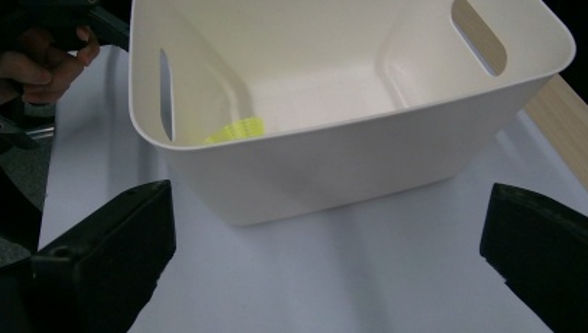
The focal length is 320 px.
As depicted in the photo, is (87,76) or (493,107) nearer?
(493,107)

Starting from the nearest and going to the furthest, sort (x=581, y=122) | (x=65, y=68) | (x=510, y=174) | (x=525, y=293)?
(x=525, y=293), (x=65, y=68), (x=510, y=174), (x=581, y=122)

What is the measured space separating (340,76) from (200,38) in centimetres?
15.9

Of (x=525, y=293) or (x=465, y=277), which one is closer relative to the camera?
(x=525, y=293)

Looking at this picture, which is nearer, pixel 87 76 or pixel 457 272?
pixel 457 272

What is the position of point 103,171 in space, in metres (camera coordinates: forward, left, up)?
(0.319, 0.194, -0.005)

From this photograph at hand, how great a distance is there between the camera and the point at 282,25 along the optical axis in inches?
12.41

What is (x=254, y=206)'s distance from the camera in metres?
0.24

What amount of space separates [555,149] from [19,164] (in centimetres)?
149.1

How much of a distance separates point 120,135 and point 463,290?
0.36 m

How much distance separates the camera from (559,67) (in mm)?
172

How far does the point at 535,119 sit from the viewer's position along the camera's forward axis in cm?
36.8

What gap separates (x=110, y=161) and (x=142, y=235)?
295mm

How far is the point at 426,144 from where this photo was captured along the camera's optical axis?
0.20 m

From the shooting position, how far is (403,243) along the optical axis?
0.28 meters

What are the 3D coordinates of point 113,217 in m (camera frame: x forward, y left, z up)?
(0.068, 0.039, -0.011)

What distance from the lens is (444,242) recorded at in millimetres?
276

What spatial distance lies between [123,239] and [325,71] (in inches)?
12.99

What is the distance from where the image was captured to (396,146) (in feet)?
0.65

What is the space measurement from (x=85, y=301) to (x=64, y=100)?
395mm

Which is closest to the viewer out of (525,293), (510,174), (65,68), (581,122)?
(525,293)

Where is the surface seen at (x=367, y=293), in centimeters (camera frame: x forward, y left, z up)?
(25.7, -6.1, -10.4)

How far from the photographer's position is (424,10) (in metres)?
0.30
